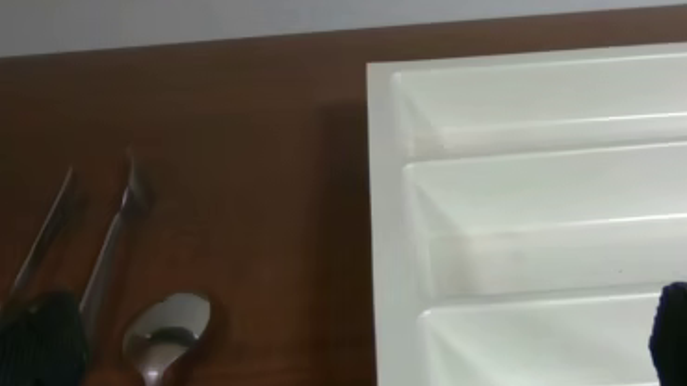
**Question:** What is the spoon at column 162, row 336's position relative to the fingertips, in the tool frame?
**Answer:** Left by 10.6 centimetres / down by 16.4 centimetres / forward by 14.7 centimetres.

